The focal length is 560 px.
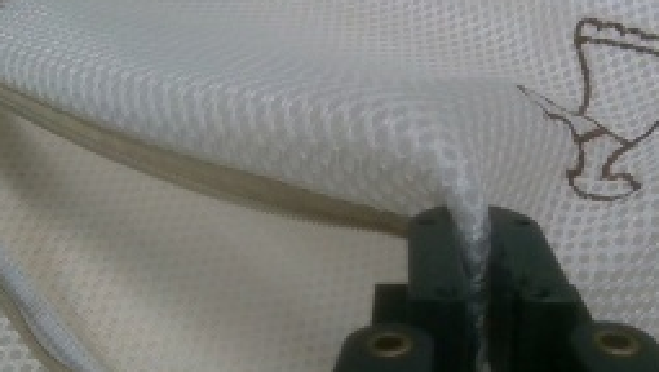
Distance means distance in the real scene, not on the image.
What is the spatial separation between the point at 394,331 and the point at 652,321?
9.8 centimetres

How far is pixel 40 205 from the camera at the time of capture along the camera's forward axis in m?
0.194

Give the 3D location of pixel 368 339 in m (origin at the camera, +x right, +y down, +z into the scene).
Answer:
(0.005, 0.019, 0.070)

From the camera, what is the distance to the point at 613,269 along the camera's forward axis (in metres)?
0.134

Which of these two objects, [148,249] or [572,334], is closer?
[572,334]

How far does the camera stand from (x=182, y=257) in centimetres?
18.5

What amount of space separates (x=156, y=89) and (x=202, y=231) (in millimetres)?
57

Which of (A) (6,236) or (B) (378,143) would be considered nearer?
(B) (378,143)

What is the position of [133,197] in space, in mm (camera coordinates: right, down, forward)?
(-63, 4, 194)

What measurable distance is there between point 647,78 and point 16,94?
0.196 metres

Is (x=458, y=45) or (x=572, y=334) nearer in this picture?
(x=572, y=334)

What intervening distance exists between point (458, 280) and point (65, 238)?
0.490 ft

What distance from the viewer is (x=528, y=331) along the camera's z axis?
0.072m

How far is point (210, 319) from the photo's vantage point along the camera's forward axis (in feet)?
0.581

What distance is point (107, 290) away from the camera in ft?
0.594

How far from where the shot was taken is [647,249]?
0.443ft

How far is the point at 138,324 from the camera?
0.176 meters

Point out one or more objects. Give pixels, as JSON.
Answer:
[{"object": "white mesh laundry bag", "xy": [259, 73]}]
